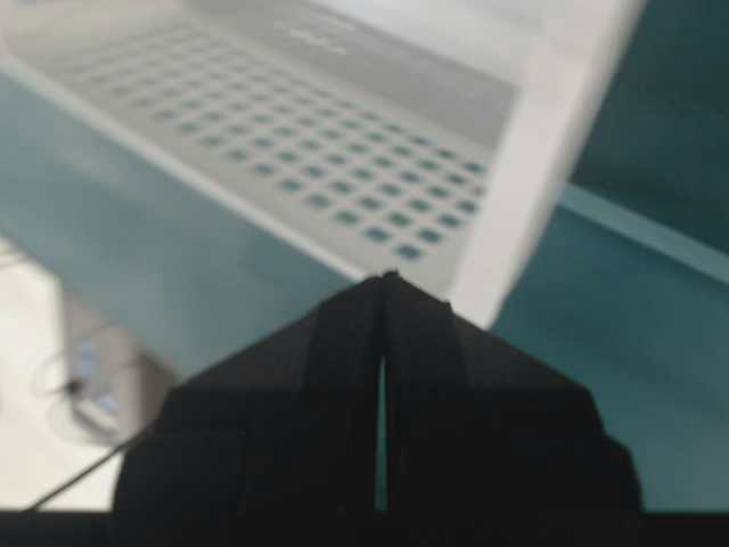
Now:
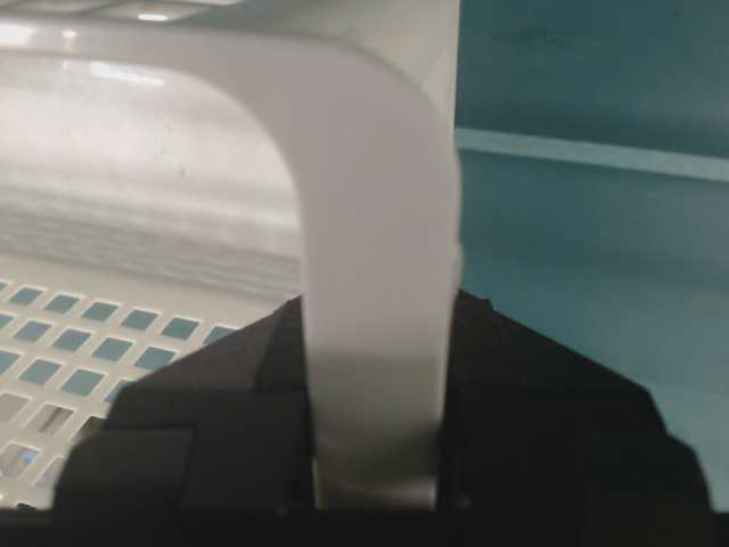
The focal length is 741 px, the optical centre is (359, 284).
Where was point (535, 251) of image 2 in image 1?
[559, 347]
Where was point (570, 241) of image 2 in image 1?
[601, 350]
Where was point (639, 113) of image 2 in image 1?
[722, 228]
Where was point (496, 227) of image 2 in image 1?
[521, 305]
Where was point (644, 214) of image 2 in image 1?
[696, 350]
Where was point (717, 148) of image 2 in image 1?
out of view
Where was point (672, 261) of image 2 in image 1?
[716, 417]
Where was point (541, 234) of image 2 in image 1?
[570, 330]
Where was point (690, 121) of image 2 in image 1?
out of view
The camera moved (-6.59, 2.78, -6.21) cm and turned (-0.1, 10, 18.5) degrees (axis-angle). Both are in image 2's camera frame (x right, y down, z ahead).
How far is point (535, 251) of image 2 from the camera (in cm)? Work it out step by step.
Match in image 1: (559, 347)
Lens distortion: small
With the camera's turn undone = (559, 347) rotated by (0.1, -10, -18.5) degrees = (436, 299)
Parallax in x = 436 - 535 = -99 px
Pixels from centre = 436 - 359 = 77 px
Depth = (focal length × move right - pixels from centre × move ahead) / parallax = (741 × (-6.59) - 77 × (-6.21)) / (-99) = (-4883.19 - (-478.17)) / (-99) = -4405.02 / (-99) = 44.5 cm
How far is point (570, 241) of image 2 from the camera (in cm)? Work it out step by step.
Match in image 1: (601, 350)
Lens distortion: small
With the camera's turn undone = (601, 350) rotated by (0.1, -10, -18.5) degrees = (474, 289)
Parallax in x = 474 - 570 = -96 px
Pixels from centre = 474 - 359 = 115 px
Depth = (focal length × move right - pixels from centre × move ahead) / parallax = (741 × (-6.59) - 115 × (-6.21)) / (-96) = (-4883.19 - (-714.15)) / (-96) = -4169.04 / (-96) = 43.4 cm
